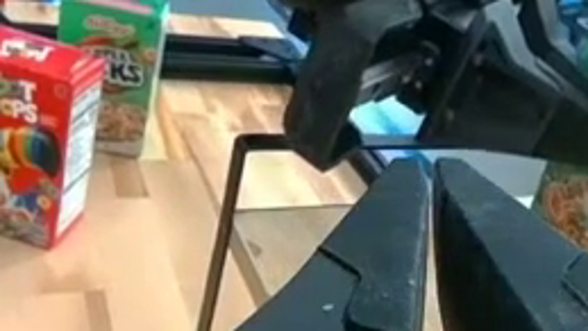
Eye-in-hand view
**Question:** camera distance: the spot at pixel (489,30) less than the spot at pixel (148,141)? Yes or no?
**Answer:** yes

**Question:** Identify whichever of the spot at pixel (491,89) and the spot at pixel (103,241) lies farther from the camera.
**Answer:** The spot at pixel (103,241) is the farther one.

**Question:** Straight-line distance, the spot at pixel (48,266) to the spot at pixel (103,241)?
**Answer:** Around 41 millimetres.

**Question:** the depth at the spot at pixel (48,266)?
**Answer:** Somewhere near 478 millimetres.

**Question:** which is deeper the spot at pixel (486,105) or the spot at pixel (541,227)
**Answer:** The spot at pixel (486,105) is the farther one.

